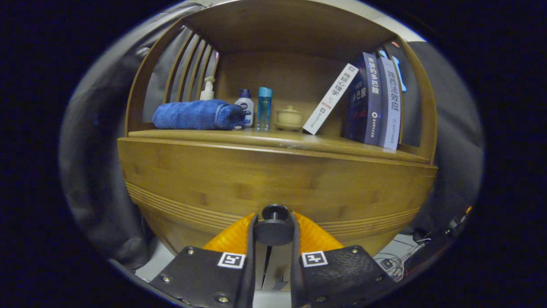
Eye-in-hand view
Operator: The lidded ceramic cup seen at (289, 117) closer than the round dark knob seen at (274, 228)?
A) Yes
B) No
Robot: B
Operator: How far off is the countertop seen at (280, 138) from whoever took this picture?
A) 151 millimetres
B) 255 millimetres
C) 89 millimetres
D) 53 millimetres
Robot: A
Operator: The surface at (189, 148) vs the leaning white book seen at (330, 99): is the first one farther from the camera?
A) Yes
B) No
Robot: B
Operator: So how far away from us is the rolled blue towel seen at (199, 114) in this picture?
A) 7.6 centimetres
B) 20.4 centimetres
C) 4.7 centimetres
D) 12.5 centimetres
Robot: B
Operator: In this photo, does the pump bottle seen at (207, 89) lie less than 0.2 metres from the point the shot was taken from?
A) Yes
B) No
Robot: B
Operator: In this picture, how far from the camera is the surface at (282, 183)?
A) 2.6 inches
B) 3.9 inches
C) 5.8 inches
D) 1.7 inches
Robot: C
